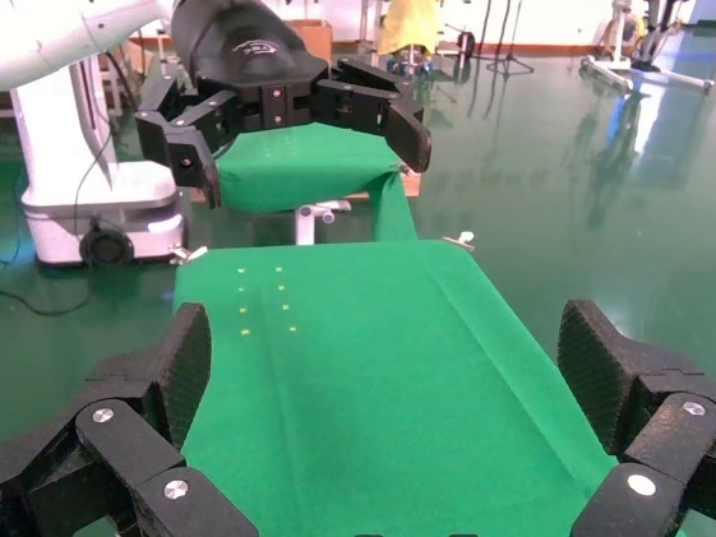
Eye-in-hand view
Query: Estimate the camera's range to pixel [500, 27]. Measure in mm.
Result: 5115 mm
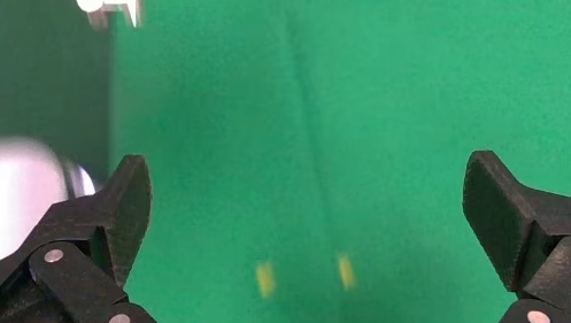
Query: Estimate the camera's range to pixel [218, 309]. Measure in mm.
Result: 388 mm
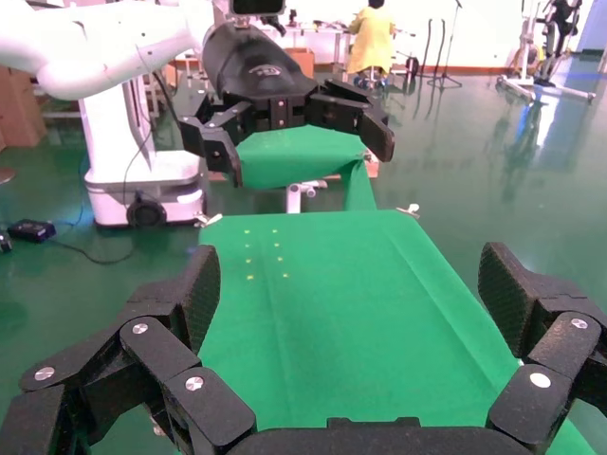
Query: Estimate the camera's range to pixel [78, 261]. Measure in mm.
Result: 2079 mm
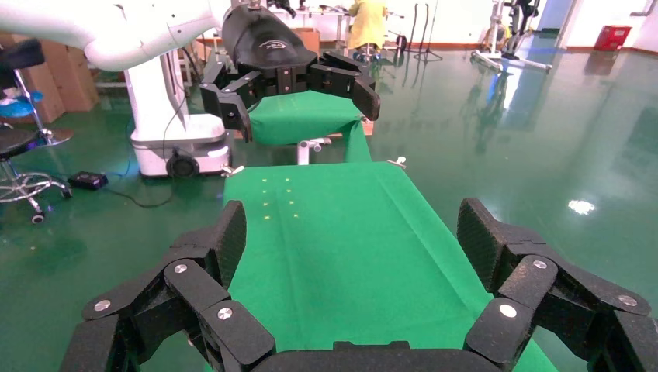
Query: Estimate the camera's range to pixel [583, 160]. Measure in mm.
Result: 2549 mm
